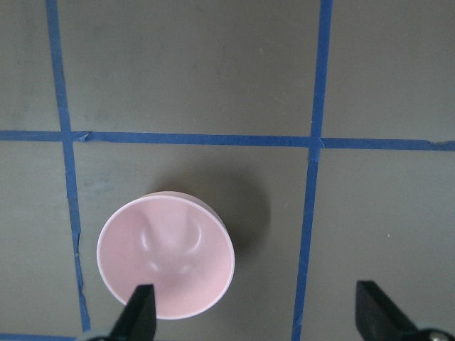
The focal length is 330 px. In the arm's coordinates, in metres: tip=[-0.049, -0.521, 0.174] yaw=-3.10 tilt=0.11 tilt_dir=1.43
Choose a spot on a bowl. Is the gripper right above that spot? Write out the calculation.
Bowl: pixel (166, 241)
Spot straight below the gripper: (245, 195)
Error right in the image: about -0.081 m
Error up in the image: about -0.048 m
Image right, in the arm's axes = (cos(yaw), sin(yaw)) = (cos(-3.10), sin(-3.10)) = (-0.999, -0.042)
Image up, in the arm's axes = (-sin(yaw), cos(yaw)) = (0.042, -0.999)
Move = error right * image right + error up * image up = -0.081 * (-0.999, -0.042) + (-0.048) * (0.042, -0.999) = (0.079, 0.051) m
Target = tip + move = (-0.049, -0.521) + (0.079, 0.051) = (0.030, -0.470) m
Length of the move = sqrt(0.079^2 + 0.051^2) = 0.094 m
Lined up (within 0.02 m)? 0.094 >= 0.02, so no
